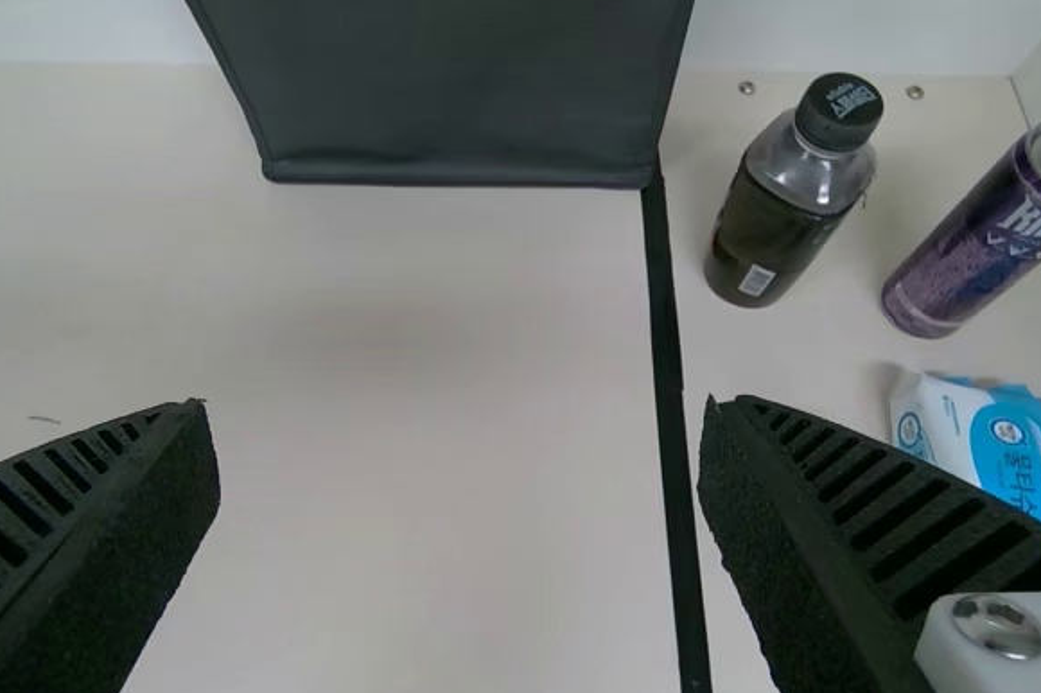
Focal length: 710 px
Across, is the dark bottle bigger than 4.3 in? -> no
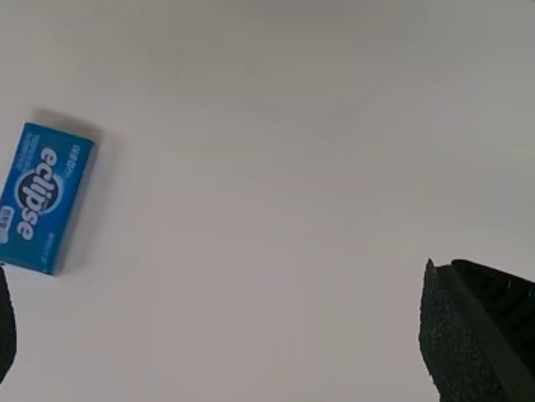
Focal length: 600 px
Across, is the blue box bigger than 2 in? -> no
